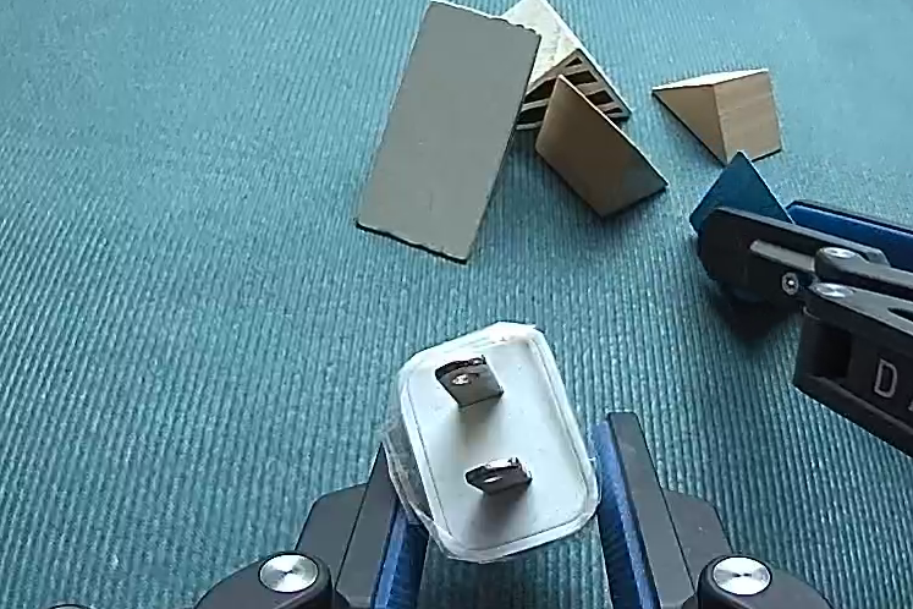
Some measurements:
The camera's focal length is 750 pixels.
Query: How long is the plain wooden block seen at <578, 142> from one end to the other?
Options: 22 mm | 35 mm
Result: 35 mm
Query: What's the grey card seen at <449, 126>'s width?
Options: 3 mm | 29 mm | 14 mm | 6 mm
Result: 29 mm
Query: Give me a length estimate for the grey card seen at <449, 126>.
Options: 258 mm | 124 mm | 59 mm
Result: 59 mm
